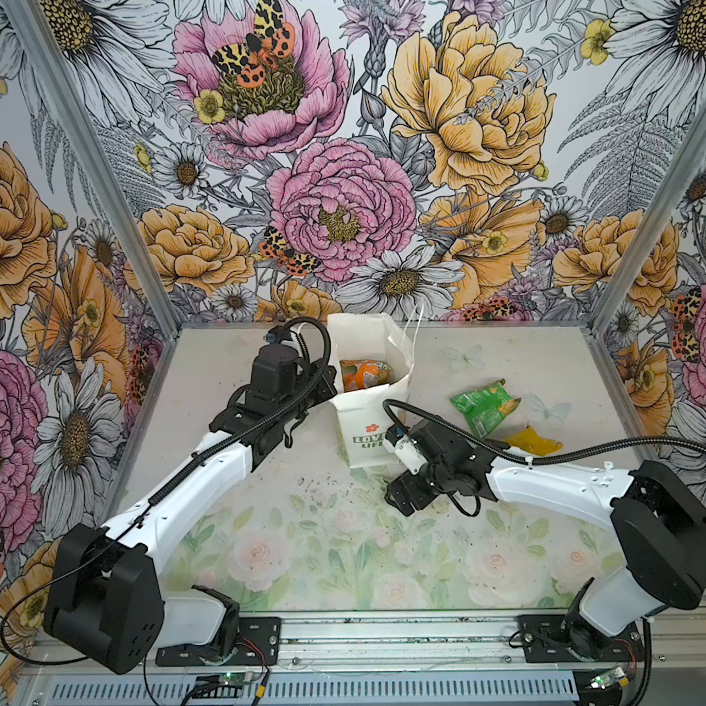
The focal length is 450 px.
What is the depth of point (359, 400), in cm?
77.6
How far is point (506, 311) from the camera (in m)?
1.255
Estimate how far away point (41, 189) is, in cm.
77.6
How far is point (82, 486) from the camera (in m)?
0.886
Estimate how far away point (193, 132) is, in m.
0.885
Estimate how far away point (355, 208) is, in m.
1.011
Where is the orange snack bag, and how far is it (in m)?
(356, 375), 0.962 m
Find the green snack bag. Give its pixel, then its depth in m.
(488, 408), 1.004 m
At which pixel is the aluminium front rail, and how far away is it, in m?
(312, 642), 0.769 m
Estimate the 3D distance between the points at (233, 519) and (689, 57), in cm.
120.1
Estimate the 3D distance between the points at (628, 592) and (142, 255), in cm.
114.4
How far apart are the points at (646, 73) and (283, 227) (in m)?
0.769
